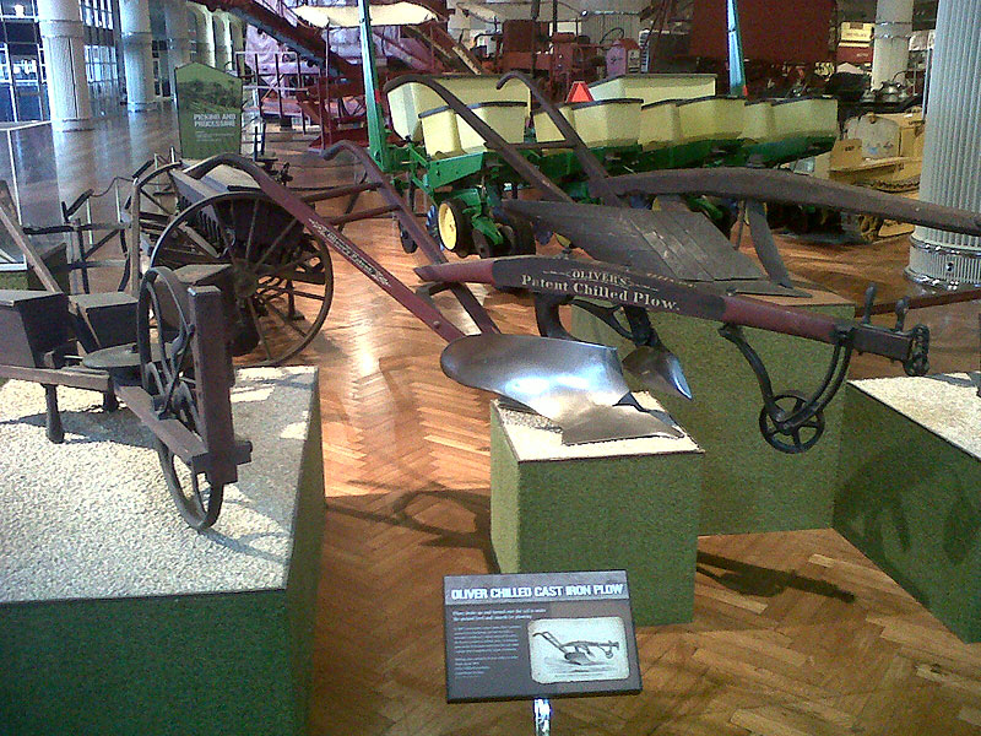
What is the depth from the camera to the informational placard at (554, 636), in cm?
156.2
